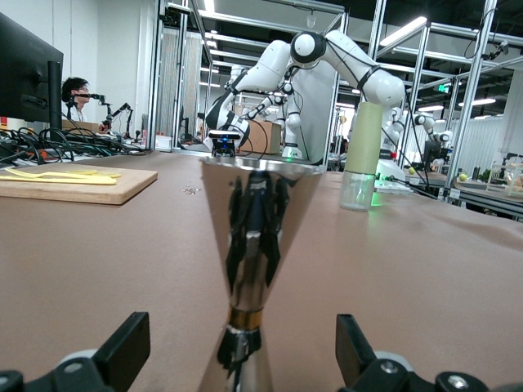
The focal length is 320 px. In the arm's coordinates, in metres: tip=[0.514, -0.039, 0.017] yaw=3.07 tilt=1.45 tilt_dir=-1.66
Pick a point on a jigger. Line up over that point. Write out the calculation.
Jigger: at (258, 199)
Where the gripper would land: (239, 371)
Offset right in the image ≈ 0.001 m
Offset up in the image ≈ -0.047 m (measured parallel to the ground, though from here the point appears above the landing spot)
Image right, in the arm's axes = (cos(yaw), sin(yaw)) = (cos(3.07), sin(3.07)) = (-0.997, 0.072)
Image up, in the arm's axes = (-sin(yaw), cos(yaw)) = (-0.072, -0.997)
Move = offset right · image right + offset up · image up = 0.001 · (-0.997, 0.072) + (-0.047) · (-0.072, -0.997) = (0.002, 0.047) m
Target = tip + move = (0.514, -0.039) + (0.002, 0.047) = (0.516, 0.008) m
Distance to move = √(0.002² + 0.047²) = 0.047 m
Lined up to begin with (within 0.02 m)? 0.047 ≥ 0.02, so no
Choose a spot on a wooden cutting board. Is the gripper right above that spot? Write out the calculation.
Wooden cutting board: at (108, 193)
Where the gripper would land: (239, 371)
Offset right in the image ≈ -0.230 m
Offset up in the image ≈ 0.330 m
Image right, in the arm's axes = (cos(yaw), sin(yaw)) = (cos(3.07), sin(3.07)) = (-0.997, 0.072)
Image up, in the arm's axes = (-sin(yaw), cos(yaw)) = (-0.072, -0.997)
Move = offset right · image right + offset up · image up = -0.230 · (-0.997, 0.072) + 0.330 · (-0.072, -0.997) = (0.206, -0.346) m
Target = tip + move = (0.514, -0.039) + (0.206, -0.346) = (0.720, -0.385) m
Distance to move = √(0.206² + (-0.346)²) = 0.403 m
Lined up (within 0.02 m)? 0.403 ≥ 0.02, so no
